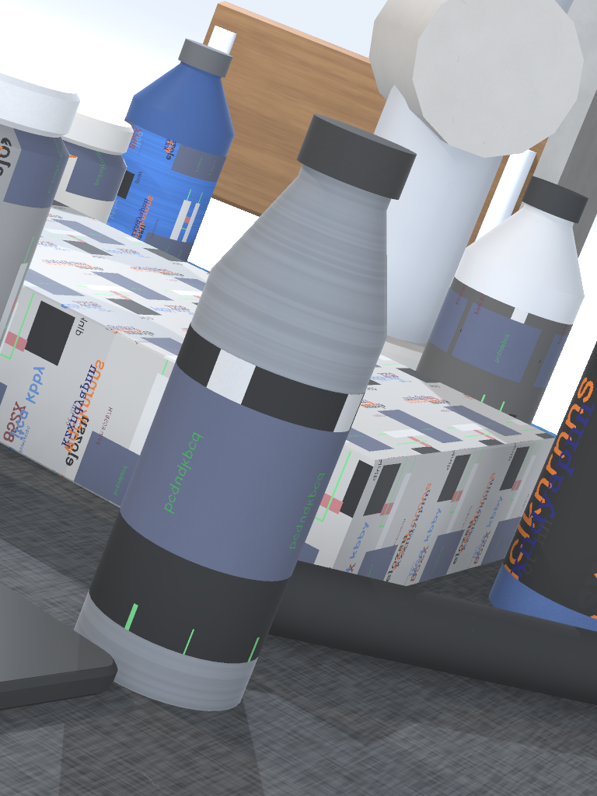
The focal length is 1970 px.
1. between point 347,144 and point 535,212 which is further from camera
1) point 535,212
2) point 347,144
1
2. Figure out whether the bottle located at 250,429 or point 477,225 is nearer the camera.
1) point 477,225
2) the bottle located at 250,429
2
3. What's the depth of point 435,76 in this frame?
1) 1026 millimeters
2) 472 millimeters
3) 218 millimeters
1
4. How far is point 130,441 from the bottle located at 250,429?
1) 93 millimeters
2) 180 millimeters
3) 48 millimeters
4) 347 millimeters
2
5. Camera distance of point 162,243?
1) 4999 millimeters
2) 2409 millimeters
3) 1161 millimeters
3
